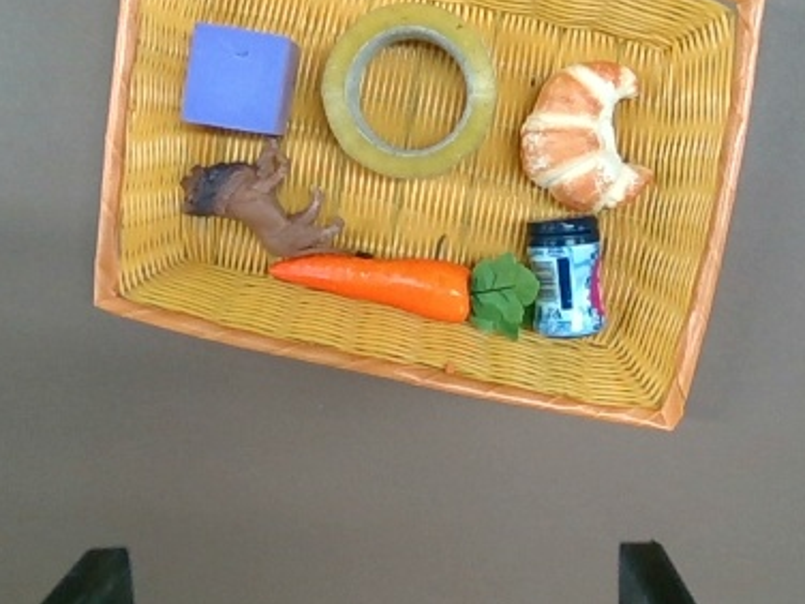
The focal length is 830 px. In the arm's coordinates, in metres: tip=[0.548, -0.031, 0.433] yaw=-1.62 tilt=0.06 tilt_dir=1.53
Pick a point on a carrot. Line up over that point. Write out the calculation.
Carrot: at (382, 283)
Going straight down, the gripper lands at: (449, 275)
Gap right in the image ~ -0.046 m
Gap up in the image ~ -0.005 m
Image right, in the arm's axes = (cos(yaw), sin(yaw)) = (cos(-1.62), sin(-1.62)) = (-0.049, -0.999)
Image up, in the arm's axes = (-sin(yaw), cos(yaw)) = (0.999, -0.049)
Move = gap right * image right + gap up * image up = -0.046 * (-0.049, -0.999) + (-0.005) * (0.999, -0.049) = (-0.003, 0.046) m
Target = tip + move = (0.548, -0.031) + (-0.003, 0.046) = (0.545, 0.015) m
Length of the move = sqrt((-0.003)**2 + 0.046**2) = 0.046 m
Lined up before moving (within 0.02 m)? 0.046 >= 0.02, so no
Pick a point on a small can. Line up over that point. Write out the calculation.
Small can: at (568, 275)
Going straight down, the gripper lands at: (449, 275)
Gap right in the image ~ 0.078 m
Gap up in the image ~ 0.002 m
Image right, in the arm's axes = (cos(yaw), sin(yaw)) = (cos(-1.62), sin(-1.62)) = (-0.049, -0.999)
Image up, in the arm's axes = (-sin(yaw), cos(yaw)) = (0.999, -0.049)
Move = gap right * image right + gap up * image up = 0.078 * (-0.049, -0.999) + 0.002 * (0.999, -0.049) = (-0.002, -0.078) m
Target = tip + move = (0.548, -0.031) + (-0.002, -0.078) = (0.546, -0.109) m
Length of the move = sqrt((-0.002)**2 + (-0.078)**2) = 0.078 m
Lined up before moving (within 0.02 m)? 0.078 >= 0.02, so no
